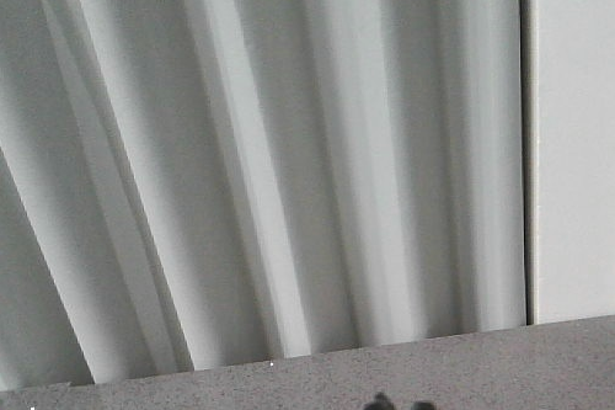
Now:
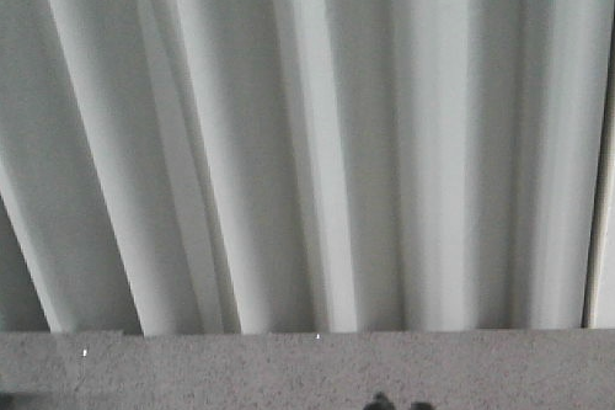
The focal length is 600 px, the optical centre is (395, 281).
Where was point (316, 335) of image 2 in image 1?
[270, 363]
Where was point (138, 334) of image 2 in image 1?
[87, 383]
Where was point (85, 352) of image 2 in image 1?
[33, 408]
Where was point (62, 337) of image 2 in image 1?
[7, 396]
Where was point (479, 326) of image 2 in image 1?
[429, 335]
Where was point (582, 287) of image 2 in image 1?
[522, 286]
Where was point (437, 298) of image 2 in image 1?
[385, 312]
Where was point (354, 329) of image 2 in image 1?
[308, 352]
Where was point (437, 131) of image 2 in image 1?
[365, 150]
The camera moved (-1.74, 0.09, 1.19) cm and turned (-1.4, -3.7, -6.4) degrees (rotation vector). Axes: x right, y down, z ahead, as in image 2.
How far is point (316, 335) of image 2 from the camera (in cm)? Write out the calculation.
Match in image 1: (270, 363)
Lens distortion: small
With the camera's turn undone = (270, 363) rotated by (1.4, 3.7, 6.4) degrees = (303, 335)
Disparity in x = 303 - 316 = -13 px
Pixels from centre = 303 - 395 = -92 px
Depth = (focal length · move right - pixels from centre · move ahead) / disparity = (600 · (-1.74) - (-92) · 1.19) / (-13) = (-1044 - (-109.48)) / (-13) = -934.52 / (-13) = 71.9 cm
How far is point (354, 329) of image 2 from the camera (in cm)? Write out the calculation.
Match in image 1: (308, 352)
Lens distortion: small
With the camera's turn undone = (308, 352) rotated by (1.4, 3.7, 6.4) degrees = (341, 329)
Disparity in x = 341 - 354 = -13 px
Pixels from centre = 341 - 395 = -54 px
Depth = (focal length · move right - pixels from centre · move ahead) / disparity = (600 · (-1.74) - (-54) · 1.19) / (-13) = (-1044 - (-64.26)) / (-13) = -979.74 / (-13) = 75.4 cm
